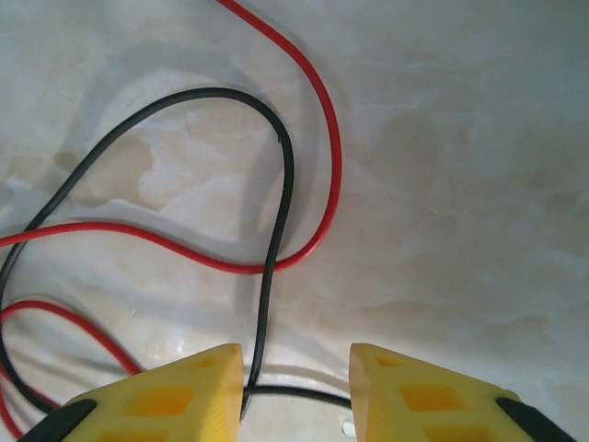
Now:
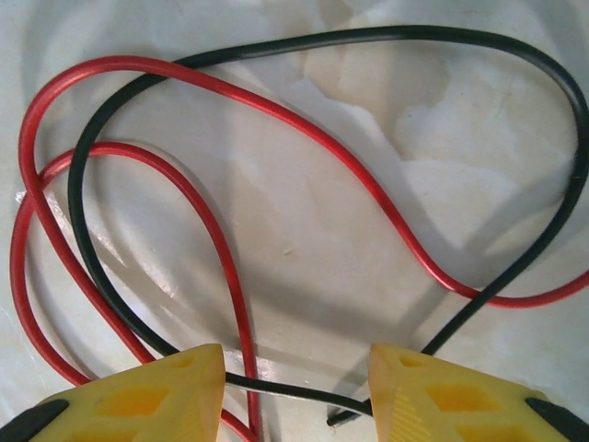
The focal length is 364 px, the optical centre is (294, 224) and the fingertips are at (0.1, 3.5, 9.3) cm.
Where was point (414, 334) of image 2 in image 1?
[251, 318]
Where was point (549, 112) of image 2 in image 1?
[223, 115]
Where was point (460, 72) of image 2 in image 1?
[151, 137]
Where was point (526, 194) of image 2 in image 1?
[254, 174]
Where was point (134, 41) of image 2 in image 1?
out of view
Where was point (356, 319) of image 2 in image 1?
[207, 333]
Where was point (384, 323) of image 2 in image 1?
[227, 324]
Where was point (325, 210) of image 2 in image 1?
[136, 271]
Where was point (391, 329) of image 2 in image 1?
[234, 325]
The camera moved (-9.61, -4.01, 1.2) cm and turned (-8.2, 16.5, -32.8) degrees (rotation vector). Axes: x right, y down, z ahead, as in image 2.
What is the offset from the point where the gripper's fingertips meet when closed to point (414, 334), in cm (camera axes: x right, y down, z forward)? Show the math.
In image 1: (251, 318)
Lens distortion: small
Corrected for the turn = (251, 318) rotated by (8.2, -16.5, 32.8) degrees = (111, 201)
Parallax in x = 111 - 414 = -303 px
Pixels from centre = 111 - 294 = -183 px
Depth = (focal length * move right - pixels from centre * move ahead) / parallax = (364 * (-9.61) - (-183) * 1.2) / (-303) = (-3498.04 - (-219.6)) / (-303) = -3278.44 / (-303) = 10.8 cm
Right of the camera = (x - centre x) * depth / focal length = (414 - 294) * 10.8 / 364 = 3.6 cm
Down from the camera = (y - centre y) * depth / focal length = (334 - 224) * 10.8 / 364 = 3.3 cm
Offset = (right, down, depth) - fingertips = (3.6, 3.3, 10.8) - (0.1, 3.5, 9.3) = (3.5, -0.2, 1.5) cm
Between the fingers? maybe
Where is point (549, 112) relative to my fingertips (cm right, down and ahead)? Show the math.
In image 1: (223, 115)
Lens distortion: small
Corrected for the turn = (223, 115) rotated by (8.2, -16.5, 32.8) degrees = (203, -10)
Parallax in x = 203 - 549 = -346 px
Pixels from centre = 203 - 294 = -91 px
Depth = (focal length * move right - pixels from centre * move ahead) / parallax = (364 * (-9.61) - (-91) * 1.2) / (-346) = (-3498.04 - (-109.2)) / (-346) = -3388.84 / (-346) = 9.8 cm
Right of the camera ≈ 7.0 cm
Down from the camera ≈ -3.1 cm
Offset = (right, down, depth) - fingertips = (7.0, -3.1, 9.8) - (0.1, 3.5, 9.3) = (6.9, -6.6, 0.5) cm
Between the fingers? no
